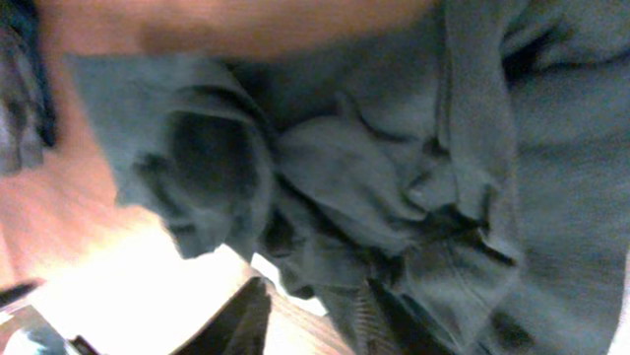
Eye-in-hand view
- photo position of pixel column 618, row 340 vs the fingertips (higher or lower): lower
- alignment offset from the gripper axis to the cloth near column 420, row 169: 53 millimeters right; 9 millimeters up
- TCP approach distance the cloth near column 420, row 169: 73 millimeters
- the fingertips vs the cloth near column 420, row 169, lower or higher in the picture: lower
